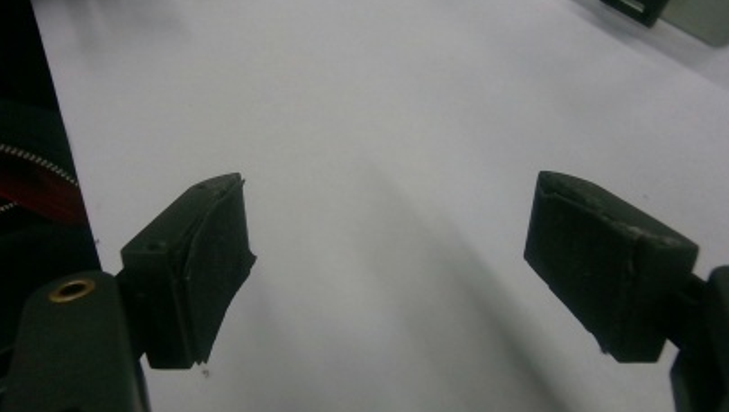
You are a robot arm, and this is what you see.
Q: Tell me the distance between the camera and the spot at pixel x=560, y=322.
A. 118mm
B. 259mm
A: A
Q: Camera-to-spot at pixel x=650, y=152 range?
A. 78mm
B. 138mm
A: B
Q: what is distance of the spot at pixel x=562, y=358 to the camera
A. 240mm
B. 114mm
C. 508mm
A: B
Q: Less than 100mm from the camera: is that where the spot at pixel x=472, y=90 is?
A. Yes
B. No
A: B
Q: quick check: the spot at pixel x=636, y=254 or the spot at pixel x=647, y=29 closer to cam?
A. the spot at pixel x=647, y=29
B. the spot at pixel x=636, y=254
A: B
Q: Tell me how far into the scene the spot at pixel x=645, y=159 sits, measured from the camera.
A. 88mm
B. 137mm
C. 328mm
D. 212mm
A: B
